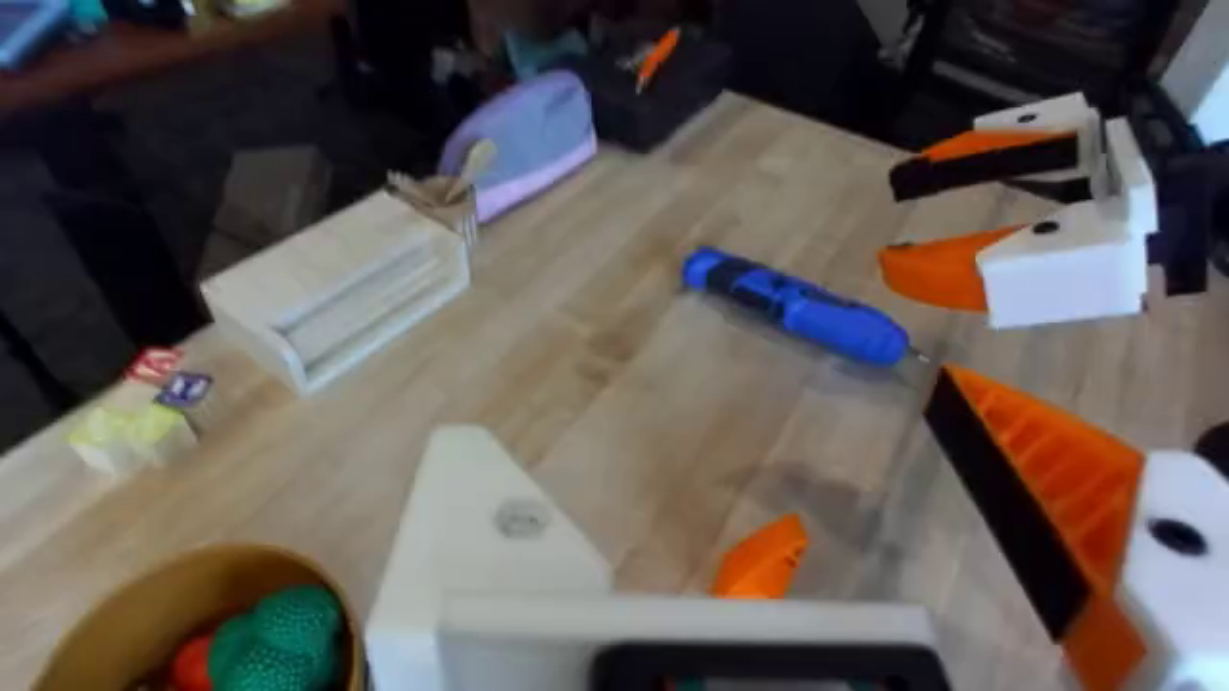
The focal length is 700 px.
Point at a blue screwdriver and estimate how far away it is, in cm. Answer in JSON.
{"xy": [817, 315], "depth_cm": 60.1}
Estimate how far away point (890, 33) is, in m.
1.891
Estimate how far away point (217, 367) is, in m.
0.568
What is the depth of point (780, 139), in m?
0.888
